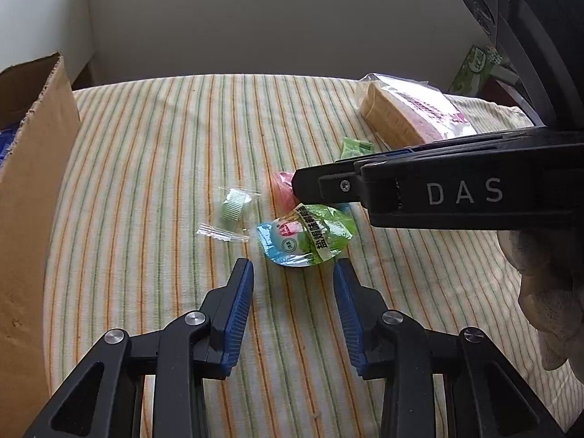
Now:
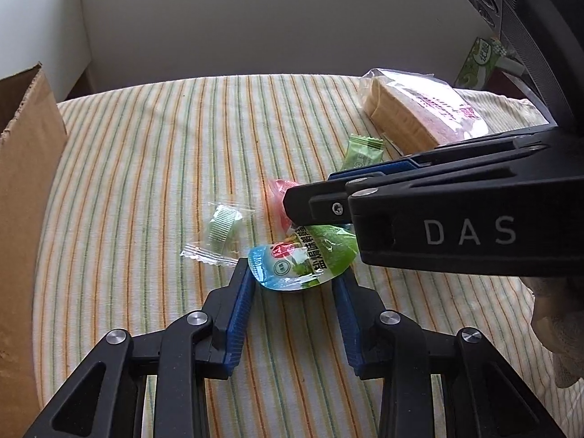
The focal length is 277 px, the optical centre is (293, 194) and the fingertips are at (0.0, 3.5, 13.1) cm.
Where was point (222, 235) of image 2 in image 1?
[234, 214]
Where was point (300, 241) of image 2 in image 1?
[303, 220]
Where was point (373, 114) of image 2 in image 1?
[367, 115]
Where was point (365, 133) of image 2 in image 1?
[360, 132]
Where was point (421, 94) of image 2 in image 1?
[413, 98]
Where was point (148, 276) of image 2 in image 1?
[162, 251]
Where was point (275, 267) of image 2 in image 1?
[283, 244]
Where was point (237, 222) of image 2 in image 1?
[246, 203]
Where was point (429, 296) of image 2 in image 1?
[416, 278]
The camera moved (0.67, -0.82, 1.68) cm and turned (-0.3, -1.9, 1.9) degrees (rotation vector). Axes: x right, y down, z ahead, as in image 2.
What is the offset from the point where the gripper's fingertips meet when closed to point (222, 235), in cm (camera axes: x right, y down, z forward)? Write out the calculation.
Same point in image 1: (234, 214)
Lens distortion: small
Corrected for the turn = (234, 214) rotated by (0.3, 1.9, -1.9) degrees = (244, 214)
Parallax in x = 244 − 222 = 22 px
Pixels from centre = 244 − 293 = -49 px
Depth = (focal length × move right − pixels from centre × move ahead) ÷ parallax = (277 × 0.67 − (-49) × 1.68) ÷ 22 = (185.59 − (-82.32)) ÷ 22 = 267.91 ÷ 22 = 12.2 cm
Right of the camera = (x − centre x) × depth ÷ focal length = (222 − 293) × 12.2 ÷ 277 = -3.1 cm
Down from the camera = (y − centre y) × depth ÷ focal length = (235 − 194) × 12.2 ÷ 277 = 1.8 cm
Offset = (right, down, depth) − fingertips = (-3.1, 1.8, 12.2) − (0.0, 3.5, 13.1) = (-3.1, -1.7, -0.9) cm
Between the fingers? maybe
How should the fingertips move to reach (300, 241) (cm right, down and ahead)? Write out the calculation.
Same point in image 1: (303, 220)
Lens distortion: small
Corrected for the turn = (303, 220) rotated by (0.3, 1.9, -1.9) degrees = (313, 218)
Parallax in y = 218 − 241 = -23 px
Pixels from centre = 218 − 194 = 24 px
Depth = (focal length × move down − pixels from centre × move ahead) ÷ parallax = (277 × (-0.82) − 24 × 1.68) ÷ (-23) = (-227.14 − 40.32) ÷ (-23) = -267.46 ÷ (-23) = 11.6 cm
Right of the camera = (x − centre x) × depth ÷ focal length = (300 − 293) × 11.6 ÷ 277 = 0.3 cm
Down from the camera = (y − centre y) × depth ÷ focal length = (241 − 194) × 11.6 ÷ 277 = 2.0 cm
Offset = (right, down, depth) − fingertips = (0.3, 2.0, 11.6) − (0.0, 3.5, 13.1) = (0.3, -1.5, -1.5) cm
Between the fingers? no
